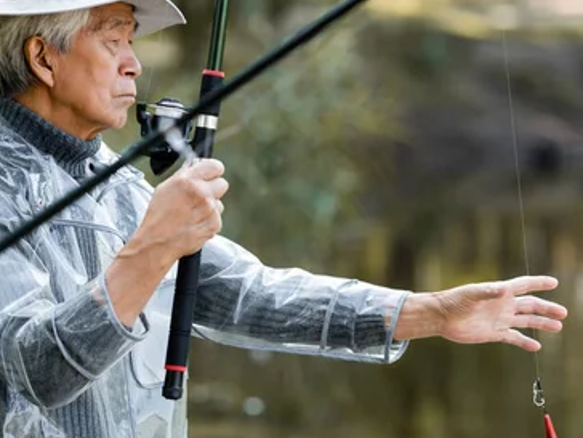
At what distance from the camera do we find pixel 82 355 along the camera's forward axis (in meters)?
3.61

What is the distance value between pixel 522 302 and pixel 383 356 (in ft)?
0.88

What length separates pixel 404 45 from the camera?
39.1 metres

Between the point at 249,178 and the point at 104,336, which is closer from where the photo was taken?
the point at 104,336

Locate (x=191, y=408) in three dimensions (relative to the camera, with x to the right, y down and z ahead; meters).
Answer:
(-0.47, 0.89, 13.20)

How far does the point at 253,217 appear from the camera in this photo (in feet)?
52.9

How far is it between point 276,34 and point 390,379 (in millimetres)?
3909

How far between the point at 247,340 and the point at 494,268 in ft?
56.9

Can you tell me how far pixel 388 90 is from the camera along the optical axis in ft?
116

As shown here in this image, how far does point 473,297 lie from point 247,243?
38.1 feet

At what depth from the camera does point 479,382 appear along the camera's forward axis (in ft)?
50.9

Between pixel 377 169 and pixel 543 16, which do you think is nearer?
pixel 377 169

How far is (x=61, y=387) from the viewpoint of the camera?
3662 millimetres

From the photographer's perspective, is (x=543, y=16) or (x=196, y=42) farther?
(x=543, y=16)

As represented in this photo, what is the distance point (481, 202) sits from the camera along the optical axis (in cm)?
3094

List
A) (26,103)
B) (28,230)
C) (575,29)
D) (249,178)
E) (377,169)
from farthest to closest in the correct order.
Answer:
1. (575,29)
2. (377,169)
3. (249,178)
4. (26,103)
5. (28,230)

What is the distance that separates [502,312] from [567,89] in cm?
3624

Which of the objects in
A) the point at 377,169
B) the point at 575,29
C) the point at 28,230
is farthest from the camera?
the point at 575,29

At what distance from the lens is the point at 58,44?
164 inches

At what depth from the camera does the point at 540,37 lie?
43.8m

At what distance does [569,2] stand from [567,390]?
34.1m

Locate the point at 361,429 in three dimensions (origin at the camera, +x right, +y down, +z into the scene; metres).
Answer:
(0.33, 1.00, 13.34)

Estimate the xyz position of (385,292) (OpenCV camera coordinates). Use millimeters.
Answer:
(150, 118, 4503)
